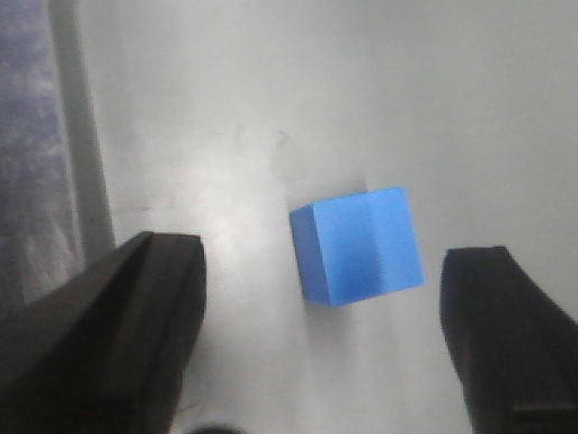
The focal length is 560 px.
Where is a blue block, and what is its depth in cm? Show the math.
Location: (356, 246)
Edge pixels: (297, 260), (414, 235)
Apparent size = sqrt((414 - 297)^2 + (260 - 235)^2) = 120 px
Physical size ≈ 4.4 cm
Distance from the camera = focal length * physical size / apparent size = 560 * 4.4 / 120 = 20.5 cm
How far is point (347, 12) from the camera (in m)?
0.241
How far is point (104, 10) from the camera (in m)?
0.211
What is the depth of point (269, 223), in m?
0.214
